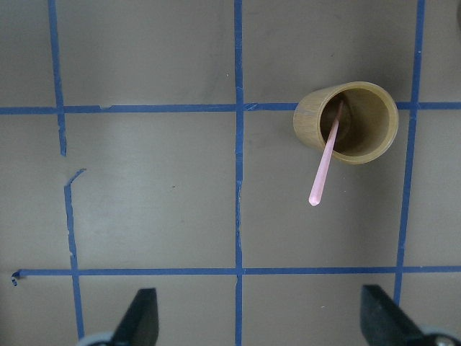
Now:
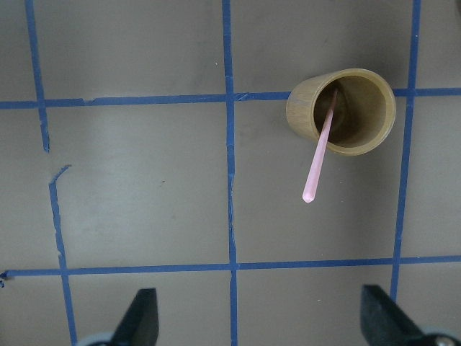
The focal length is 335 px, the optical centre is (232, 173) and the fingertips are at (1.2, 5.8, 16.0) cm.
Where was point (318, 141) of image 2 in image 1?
[324, 149]
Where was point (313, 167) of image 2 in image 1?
[319, 173]
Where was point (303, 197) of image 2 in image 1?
[309, 200]
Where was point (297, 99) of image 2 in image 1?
[304, 110]
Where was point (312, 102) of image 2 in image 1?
[318, 113]
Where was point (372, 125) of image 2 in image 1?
[375, 136]
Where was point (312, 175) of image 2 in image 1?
[318, 180]
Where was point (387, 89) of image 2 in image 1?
[390, 102]
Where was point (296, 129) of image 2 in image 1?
[302, 138]
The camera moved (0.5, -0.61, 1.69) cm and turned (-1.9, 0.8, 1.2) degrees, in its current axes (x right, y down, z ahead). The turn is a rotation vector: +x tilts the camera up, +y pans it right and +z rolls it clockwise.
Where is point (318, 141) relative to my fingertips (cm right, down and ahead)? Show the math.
Same point in image 1: (324, 149)
Lens distortion: small
With the camera's turn undone = (324, 149) rotated by (1.9, -0.8, -1.2) degrees = (319, 136)
Disparity in y = 136 - 141 = -5 px, too small to triangulate
Estimated depth: about 31.2 cm
Right of the camera = (x - centre x) * depth / focal length = (318 - 232) * 31.2 / 335 = 8.0 cm
Down from the camera = (y - centre y) * depth / focal length = (141 - 173) * 31.2 / 335 = -3.0 cm
From the fingertips = (right, down, depth) - fingertips = (8.0, -3.0, 31.2) - (1.2, 5.8, 16.0) = (6.8, -8.8, 15.2) cm
Would the fingertips close on that exact spot? no
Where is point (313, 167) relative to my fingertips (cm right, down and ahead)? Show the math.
Same point in image 1: (319, 173)
Lens distortion: small
With the camera's turn undone = (319, 173) rotated by (1.9, -0.8, -1.2) degrees = (314, 160)
Disparity in y = 160 - 167 = -7 px, too small to triangulate
Estimated depth: about 27.9 cm
Right of the camera = (x - centre x) * depth / focal length = (313 - 232) * 27.9 / 335 = 6.7 cm
Down from the camera = (y - centre y) * depth / focal length = (167 - 173) * 27.9 / 335 = -0.5 cm
From the fingertips = (right, down, depth) - fingertips = (6.7, -0.5, 27.9) - (1.2, 5.8, 16.0) = (5.5, -6.3, 11.9) cm
Would the fingertips close on that exact spot? no
